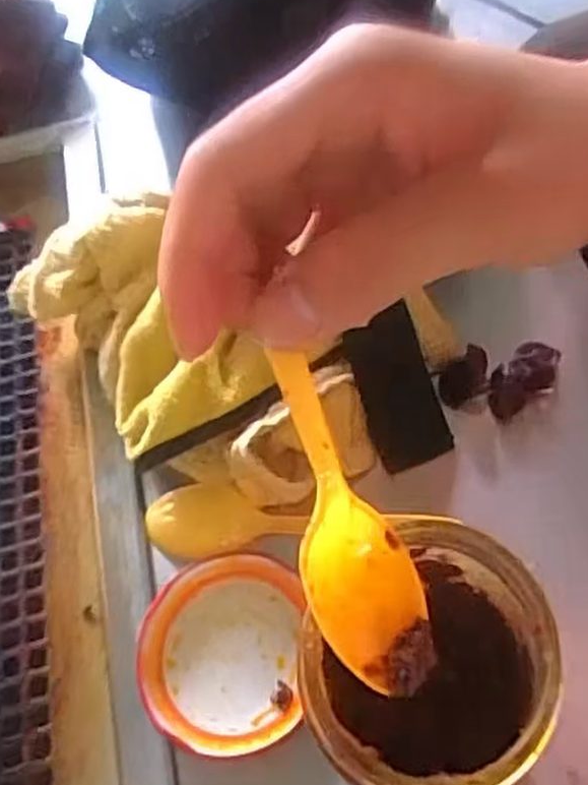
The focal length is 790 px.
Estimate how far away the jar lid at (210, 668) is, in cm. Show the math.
Edges: (223, 556), (223, 759)
True size ~ 7.9 cm
Size in pixels = 759 - 556 = 203 px
Depth = focal length * true size / size in pixels = 790 * 7.9 / 203 = 30.7 cm
